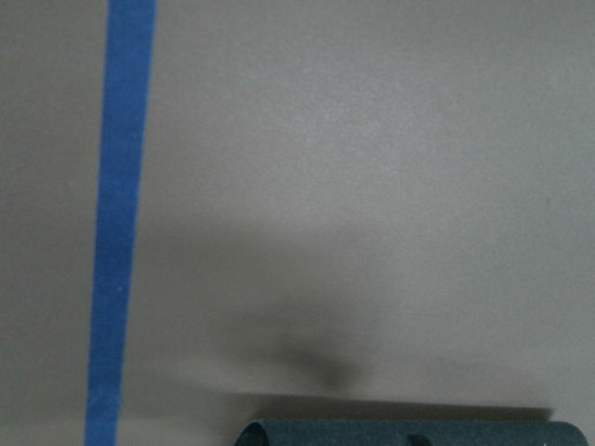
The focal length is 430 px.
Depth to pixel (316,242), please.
Approximately 14cm.
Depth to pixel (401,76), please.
Approximately 12cm.
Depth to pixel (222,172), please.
Approximately 12cm.
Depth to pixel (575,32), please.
Approximately 13cm.
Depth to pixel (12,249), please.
Approximately 12cm.
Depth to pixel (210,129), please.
Approximately 12cm.
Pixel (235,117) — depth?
Approximately 12cm.
